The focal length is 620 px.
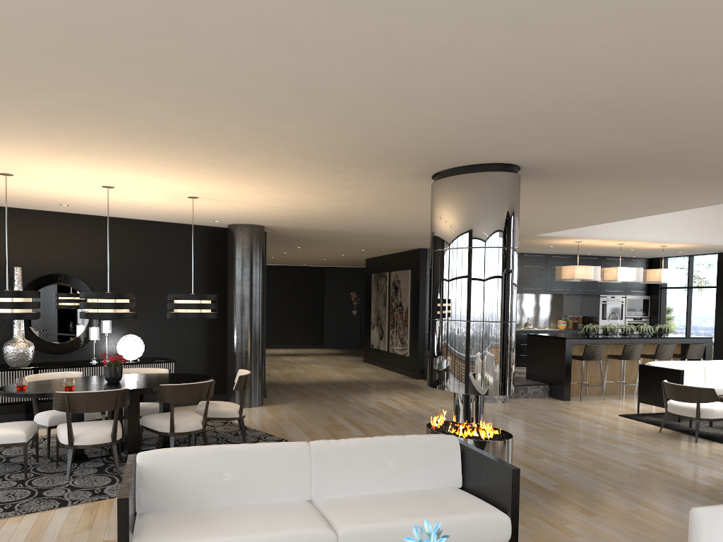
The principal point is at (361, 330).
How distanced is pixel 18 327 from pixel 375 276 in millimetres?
9313

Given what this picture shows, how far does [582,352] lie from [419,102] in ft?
28.6

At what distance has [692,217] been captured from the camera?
1106 centimetres

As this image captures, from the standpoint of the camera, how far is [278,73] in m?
3.02

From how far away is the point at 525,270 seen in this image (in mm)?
13638

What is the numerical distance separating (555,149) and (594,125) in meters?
0.63

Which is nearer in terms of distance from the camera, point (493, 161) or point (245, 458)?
point (245, 458)

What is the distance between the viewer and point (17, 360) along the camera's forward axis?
7.48m

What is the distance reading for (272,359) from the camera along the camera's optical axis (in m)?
16.8

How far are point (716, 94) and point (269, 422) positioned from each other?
21.0ft

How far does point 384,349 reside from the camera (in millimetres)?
14936

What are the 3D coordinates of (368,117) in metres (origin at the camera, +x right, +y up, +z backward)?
(0.04, 1.28, -3.73)

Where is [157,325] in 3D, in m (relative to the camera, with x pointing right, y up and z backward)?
(-2.97, 0.07, -9.07)

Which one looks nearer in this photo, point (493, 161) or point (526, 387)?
point (493, 161)

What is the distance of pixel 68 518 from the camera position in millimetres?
4597

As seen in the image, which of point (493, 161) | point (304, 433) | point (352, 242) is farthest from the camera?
point (352, 242)

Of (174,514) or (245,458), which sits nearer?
(174,514)

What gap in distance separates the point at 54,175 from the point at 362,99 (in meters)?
3.63

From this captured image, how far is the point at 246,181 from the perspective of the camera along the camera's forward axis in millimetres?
5852

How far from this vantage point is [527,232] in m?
9.73

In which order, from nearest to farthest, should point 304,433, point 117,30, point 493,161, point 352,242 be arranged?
point 117,30 < point 493,161 < point 304,433 < point 352,242

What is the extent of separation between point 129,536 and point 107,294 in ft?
12.3

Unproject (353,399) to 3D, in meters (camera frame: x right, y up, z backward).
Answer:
(-0.13, -1.14, -10.26)
